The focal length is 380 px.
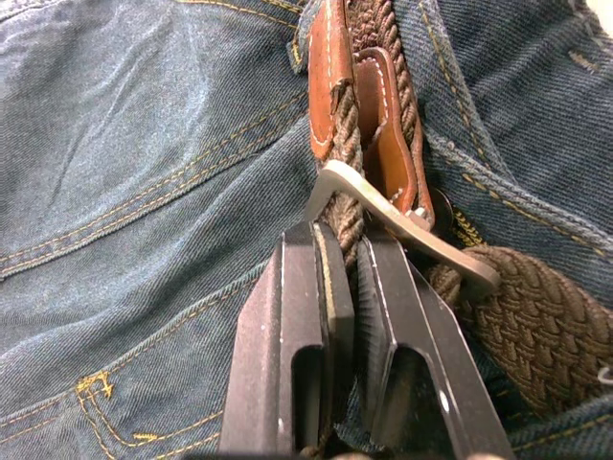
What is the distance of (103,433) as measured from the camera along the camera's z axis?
0.464ft

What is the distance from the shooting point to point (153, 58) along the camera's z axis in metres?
0.181

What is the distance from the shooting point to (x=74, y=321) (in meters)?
0.160

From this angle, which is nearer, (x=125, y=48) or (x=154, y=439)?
(x=154, y=439)

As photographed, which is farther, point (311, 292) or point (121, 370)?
point (121, 370)

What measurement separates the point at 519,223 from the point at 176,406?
121 mm

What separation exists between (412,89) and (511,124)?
0.102 feet

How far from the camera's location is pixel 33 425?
0.154 m

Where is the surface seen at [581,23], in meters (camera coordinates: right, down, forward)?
(0.071, -0.052, 0.097)

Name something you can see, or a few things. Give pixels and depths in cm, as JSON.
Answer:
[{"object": "small silver metal buckle", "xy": [402, 225], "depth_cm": 7.6}, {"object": "dark brown woven belt", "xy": [357, 153], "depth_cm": 8.2}]

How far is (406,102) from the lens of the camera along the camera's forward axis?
9.0cm

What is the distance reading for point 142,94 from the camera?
18.1 centimetres

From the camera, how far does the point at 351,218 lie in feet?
0.255

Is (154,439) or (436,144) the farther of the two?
(154,439)

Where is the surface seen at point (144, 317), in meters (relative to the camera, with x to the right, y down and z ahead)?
(-0.061, 0.034, 0.141)

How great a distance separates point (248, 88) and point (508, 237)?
10.5 cm

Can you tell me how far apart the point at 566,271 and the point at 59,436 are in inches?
7.33

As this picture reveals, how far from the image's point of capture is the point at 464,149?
9.7 centimetres
